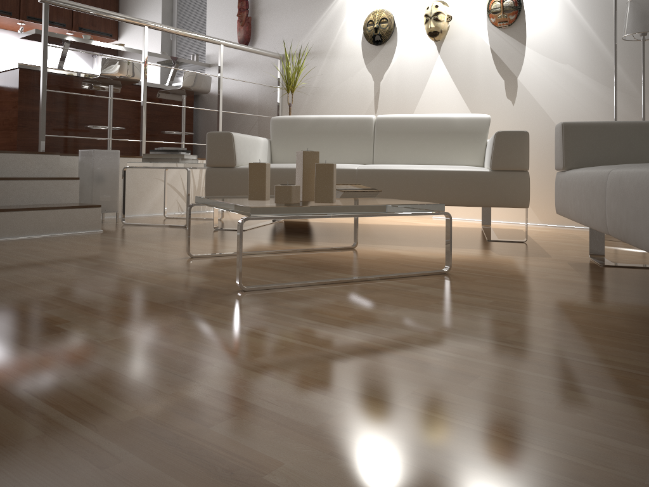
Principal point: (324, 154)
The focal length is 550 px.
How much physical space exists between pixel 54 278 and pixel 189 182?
1672 mm

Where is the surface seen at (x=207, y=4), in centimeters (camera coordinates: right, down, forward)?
(-131, -167, 620)

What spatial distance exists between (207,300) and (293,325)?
35 cm

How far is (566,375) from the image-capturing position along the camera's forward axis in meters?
1.00

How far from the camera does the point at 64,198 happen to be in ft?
10.6

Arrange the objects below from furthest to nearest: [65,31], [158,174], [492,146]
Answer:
[65,31] > [158,174] > [492,146]

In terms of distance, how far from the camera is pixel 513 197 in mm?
2793

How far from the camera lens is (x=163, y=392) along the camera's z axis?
898 millimetres

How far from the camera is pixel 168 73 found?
22.3 feet

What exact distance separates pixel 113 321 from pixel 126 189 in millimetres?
2954

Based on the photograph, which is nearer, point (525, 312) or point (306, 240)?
point (525, 312)

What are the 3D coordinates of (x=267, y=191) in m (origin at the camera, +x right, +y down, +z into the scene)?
(-0.21, 0.13, 2.02)

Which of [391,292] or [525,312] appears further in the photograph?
[391,292]

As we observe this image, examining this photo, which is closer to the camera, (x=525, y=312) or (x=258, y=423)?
(x=258, y=423)

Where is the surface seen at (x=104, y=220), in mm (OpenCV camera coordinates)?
(-1507, 451, 3809)

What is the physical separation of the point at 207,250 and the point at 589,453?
6.43 ft

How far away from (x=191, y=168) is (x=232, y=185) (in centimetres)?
97

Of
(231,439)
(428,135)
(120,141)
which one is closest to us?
(231,439)

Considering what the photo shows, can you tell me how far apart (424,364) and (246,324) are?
0.45 m

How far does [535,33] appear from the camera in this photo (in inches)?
155

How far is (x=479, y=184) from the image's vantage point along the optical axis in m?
2.83

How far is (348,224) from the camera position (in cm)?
378

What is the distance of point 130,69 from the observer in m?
4.87
